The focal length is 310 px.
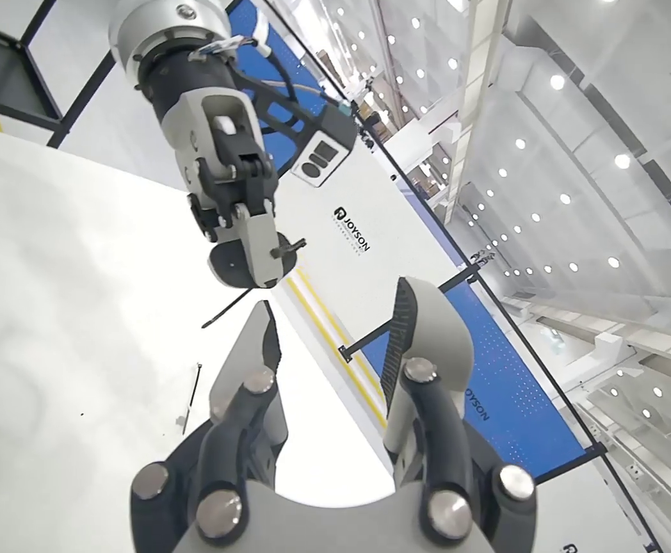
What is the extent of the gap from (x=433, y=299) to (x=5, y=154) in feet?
1.607

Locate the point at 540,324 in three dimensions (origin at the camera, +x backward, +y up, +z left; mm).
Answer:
(-4800, -769, -3239)

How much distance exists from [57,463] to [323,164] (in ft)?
1.034

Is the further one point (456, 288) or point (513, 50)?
point (513, 50)

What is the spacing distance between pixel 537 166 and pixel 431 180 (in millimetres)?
1554

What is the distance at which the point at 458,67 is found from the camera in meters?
3.976

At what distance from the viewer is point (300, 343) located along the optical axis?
649mm

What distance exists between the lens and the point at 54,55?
1519 millimetres

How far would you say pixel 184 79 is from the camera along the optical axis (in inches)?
7.51

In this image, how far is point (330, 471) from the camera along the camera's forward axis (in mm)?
487

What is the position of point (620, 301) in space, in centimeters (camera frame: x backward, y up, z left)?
(-414.2, -36.3, -401.2)

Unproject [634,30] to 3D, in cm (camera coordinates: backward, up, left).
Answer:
(-238.3, 213.8, -258.1)

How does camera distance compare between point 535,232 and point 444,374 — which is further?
point 535,232

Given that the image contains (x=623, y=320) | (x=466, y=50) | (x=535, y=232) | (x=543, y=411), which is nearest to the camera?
(x=543, y=411)

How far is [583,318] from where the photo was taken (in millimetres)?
4520

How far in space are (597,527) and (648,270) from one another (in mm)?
3427

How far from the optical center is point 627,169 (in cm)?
315.5

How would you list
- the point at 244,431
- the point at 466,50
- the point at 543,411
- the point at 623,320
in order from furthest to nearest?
the point at 623,320 → the point at 466,50 → the point at 543,411 → the point at 244,431

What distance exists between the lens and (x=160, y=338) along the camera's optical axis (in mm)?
381

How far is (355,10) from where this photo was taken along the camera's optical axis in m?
4.944

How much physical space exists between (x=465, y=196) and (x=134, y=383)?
5837 millimetres

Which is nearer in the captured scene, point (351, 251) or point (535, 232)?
point (351, 251)

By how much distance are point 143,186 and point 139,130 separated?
168.8 centimetres
